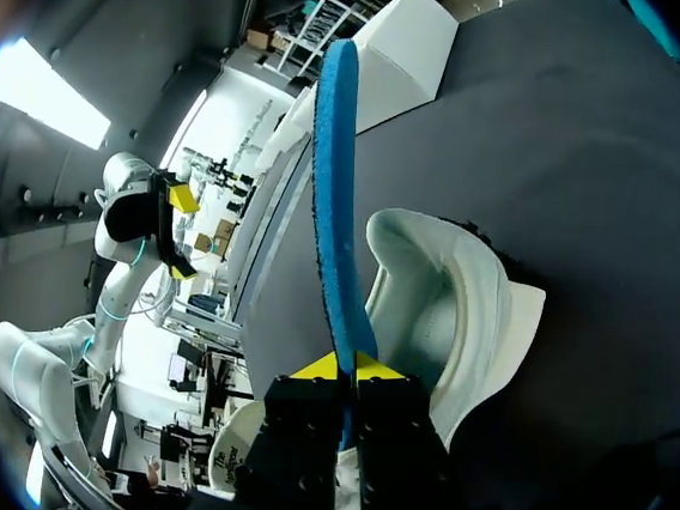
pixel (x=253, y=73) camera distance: 12.2 feet
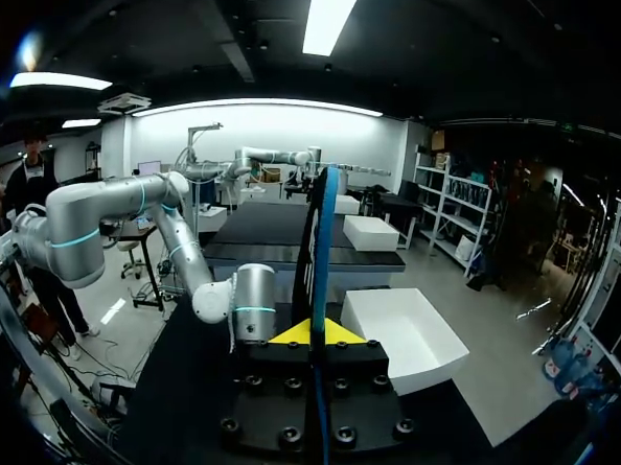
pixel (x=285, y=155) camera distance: 4.8 feet
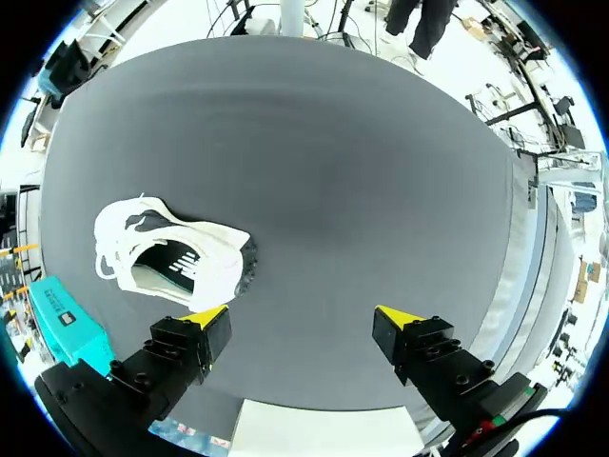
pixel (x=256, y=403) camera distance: 0.9 feet
